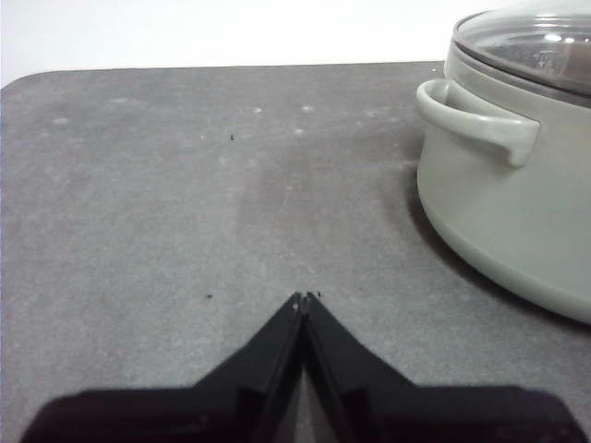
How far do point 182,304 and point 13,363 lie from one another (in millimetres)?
95

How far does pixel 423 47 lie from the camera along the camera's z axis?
71.0 cm

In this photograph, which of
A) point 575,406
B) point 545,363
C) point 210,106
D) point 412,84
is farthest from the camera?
point 412,84

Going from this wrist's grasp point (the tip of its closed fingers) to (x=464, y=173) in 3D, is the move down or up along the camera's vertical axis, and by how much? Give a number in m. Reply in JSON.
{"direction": "up", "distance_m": 0.056}

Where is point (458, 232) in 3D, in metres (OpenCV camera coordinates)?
(0.100, 0.006, 0.271)

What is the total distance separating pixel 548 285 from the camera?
229 millimetres

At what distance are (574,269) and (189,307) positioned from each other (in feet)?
0.718

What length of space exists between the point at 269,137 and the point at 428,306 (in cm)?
27.8

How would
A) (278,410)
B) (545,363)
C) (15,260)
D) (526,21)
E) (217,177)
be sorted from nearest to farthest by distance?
(278,410) < (545,363) < (15,260) < (526,21) < (217,177)

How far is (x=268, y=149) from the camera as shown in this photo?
1.473ft

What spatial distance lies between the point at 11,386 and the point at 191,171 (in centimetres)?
23.6

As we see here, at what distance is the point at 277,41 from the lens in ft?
2.253

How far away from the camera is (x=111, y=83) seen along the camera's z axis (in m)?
0.626

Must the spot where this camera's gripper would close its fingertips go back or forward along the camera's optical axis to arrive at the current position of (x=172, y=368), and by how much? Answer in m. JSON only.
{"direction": "forward", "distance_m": 0.098}

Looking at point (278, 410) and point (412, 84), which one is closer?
point (278, 410)

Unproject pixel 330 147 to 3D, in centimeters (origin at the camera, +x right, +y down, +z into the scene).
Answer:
(3.0, -8.1, 45.0)

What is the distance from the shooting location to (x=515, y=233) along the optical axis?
0.764 ft

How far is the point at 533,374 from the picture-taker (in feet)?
0.745

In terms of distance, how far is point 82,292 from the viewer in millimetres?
277

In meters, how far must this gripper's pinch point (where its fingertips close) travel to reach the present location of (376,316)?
0.140

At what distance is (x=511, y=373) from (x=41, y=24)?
768 millimetres

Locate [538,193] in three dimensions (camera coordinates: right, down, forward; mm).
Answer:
(120, -15, 215)

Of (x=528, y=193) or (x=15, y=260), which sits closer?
(x=528, y=193)

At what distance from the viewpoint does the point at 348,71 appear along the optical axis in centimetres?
66.8

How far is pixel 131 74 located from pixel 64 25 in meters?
0.125

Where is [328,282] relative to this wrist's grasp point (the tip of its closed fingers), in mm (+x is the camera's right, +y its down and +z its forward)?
(18, 15, 152)

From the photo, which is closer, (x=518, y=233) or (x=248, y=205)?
(x=518, y=233)
